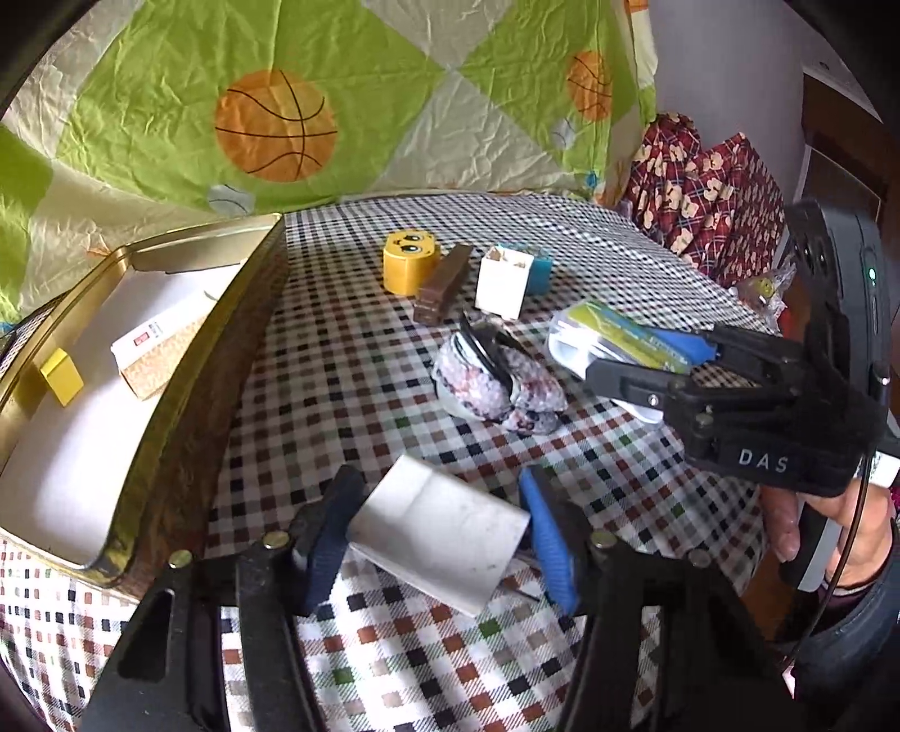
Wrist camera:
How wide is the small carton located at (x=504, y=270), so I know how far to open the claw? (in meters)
Maybe 0.032 meters.
